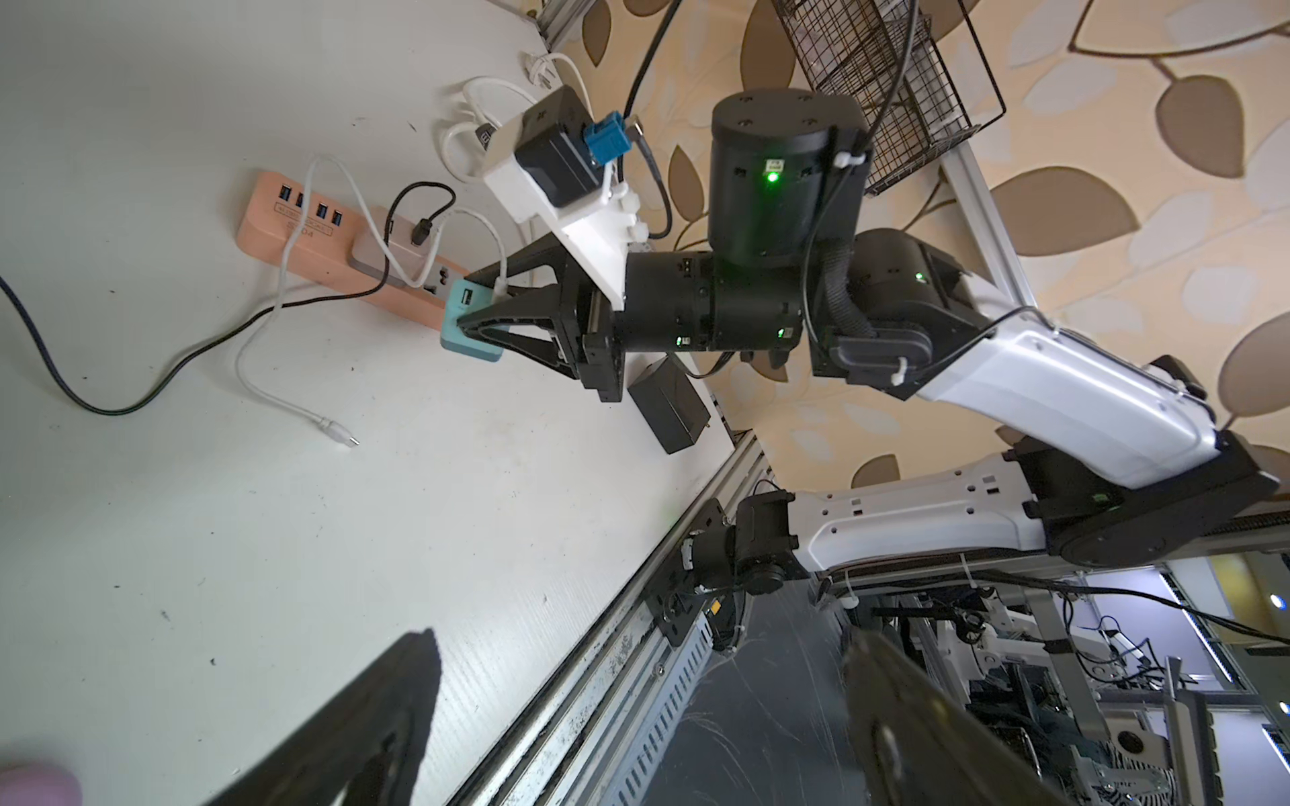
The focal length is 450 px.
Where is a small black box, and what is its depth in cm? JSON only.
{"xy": [665, 395], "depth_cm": 55.3}
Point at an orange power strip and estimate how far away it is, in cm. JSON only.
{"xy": [320, 258], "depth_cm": 31.7}
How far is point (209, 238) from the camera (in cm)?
29.4
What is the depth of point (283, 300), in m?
0.315
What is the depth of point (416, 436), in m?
0.353
